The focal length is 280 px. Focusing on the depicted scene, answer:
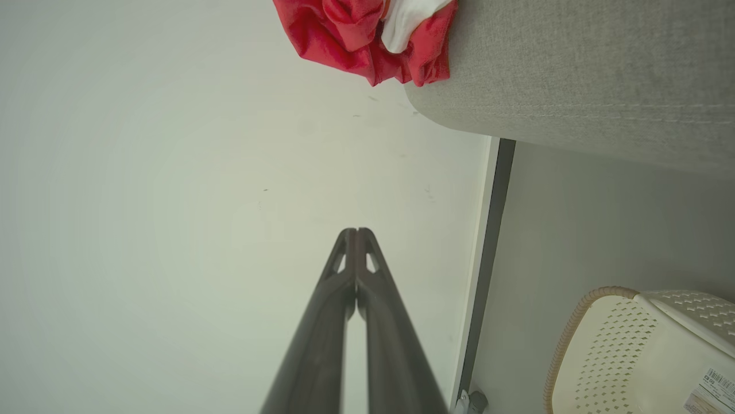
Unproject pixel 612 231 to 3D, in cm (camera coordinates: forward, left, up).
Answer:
(46.2, -41.1, -0.5)

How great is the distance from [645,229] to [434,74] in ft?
1.367

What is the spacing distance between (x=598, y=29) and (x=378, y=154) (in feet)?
1.652

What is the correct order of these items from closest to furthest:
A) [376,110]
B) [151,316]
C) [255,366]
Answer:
[376,110] < [151,316] < [255,366]

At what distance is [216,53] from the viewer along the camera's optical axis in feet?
1.657

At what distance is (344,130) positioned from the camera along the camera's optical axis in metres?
0.590

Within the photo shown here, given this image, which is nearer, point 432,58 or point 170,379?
point 432,58

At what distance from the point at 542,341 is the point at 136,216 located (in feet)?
3.159

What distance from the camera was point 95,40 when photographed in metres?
0.461

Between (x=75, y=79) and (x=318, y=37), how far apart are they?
1.828ft

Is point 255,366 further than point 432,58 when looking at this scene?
Yes

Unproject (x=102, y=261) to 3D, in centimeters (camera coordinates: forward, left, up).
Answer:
(63.0, 62.5, -7.8)

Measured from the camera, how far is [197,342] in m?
0.777

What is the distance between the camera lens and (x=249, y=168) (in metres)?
0.603

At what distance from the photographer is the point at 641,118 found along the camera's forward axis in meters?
0.136

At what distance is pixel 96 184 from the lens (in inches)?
22.07

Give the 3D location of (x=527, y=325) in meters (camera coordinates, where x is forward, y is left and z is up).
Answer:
(0.685, -0.391, -0.240)

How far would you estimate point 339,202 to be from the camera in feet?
2.162

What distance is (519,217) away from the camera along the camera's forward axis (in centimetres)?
69.3

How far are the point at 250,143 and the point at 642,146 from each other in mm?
602

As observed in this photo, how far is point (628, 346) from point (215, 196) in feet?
2.606

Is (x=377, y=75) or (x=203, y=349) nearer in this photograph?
(x=377, y=75)

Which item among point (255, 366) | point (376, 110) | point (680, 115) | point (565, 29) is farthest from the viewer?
point (255, 366)
